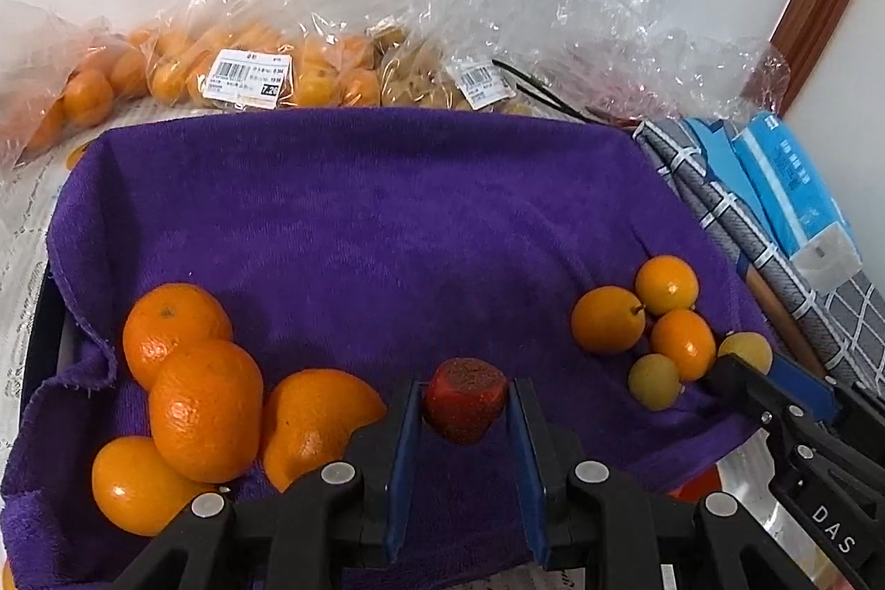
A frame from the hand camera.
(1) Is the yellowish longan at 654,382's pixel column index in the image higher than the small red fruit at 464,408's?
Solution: yes
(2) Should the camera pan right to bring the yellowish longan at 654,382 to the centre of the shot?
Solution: yes
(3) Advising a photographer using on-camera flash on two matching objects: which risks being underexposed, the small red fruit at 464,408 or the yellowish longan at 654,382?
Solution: the yellowish longan
